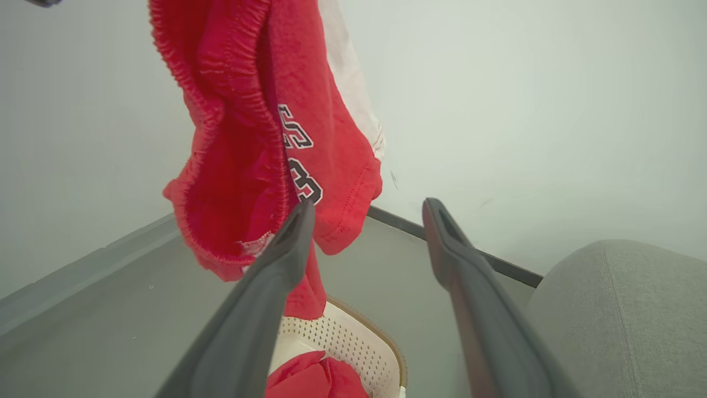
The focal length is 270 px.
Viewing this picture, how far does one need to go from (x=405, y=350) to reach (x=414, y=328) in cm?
7.0

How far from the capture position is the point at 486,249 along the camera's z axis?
0.798 m

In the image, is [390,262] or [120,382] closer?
[120,382]

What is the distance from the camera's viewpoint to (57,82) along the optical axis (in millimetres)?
498

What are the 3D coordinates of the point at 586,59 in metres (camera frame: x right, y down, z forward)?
(0.444, -0.308, 0.512)

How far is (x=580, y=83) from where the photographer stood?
0.534m

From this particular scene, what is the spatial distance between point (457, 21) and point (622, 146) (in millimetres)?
436

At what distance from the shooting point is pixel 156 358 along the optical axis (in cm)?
58.2

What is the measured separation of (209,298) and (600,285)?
82.8cm

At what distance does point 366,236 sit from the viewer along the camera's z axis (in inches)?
37.61

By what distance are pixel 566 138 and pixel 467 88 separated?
0.806 feet

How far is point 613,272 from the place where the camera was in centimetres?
39.9

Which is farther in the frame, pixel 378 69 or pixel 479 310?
pixel 378 69

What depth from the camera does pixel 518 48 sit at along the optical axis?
563 millimetres

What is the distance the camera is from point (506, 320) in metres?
0.062

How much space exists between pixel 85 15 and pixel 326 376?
83.0 centimetres

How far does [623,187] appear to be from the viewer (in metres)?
0.572

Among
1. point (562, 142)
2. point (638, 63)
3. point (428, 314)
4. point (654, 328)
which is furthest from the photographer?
point (428, 314)

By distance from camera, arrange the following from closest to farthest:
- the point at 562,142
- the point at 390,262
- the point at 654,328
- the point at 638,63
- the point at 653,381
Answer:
the point at 653,381 → the point at 654,328 → the point at 638,63 → the point at 562,142 → the point at 390,262

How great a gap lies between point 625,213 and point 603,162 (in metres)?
0.132

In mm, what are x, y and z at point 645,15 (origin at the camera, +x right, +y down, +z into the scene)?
(499, -352, 438)

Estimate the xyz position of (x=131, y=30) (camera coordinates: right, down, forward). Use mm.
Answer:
(-492, -411, 565)
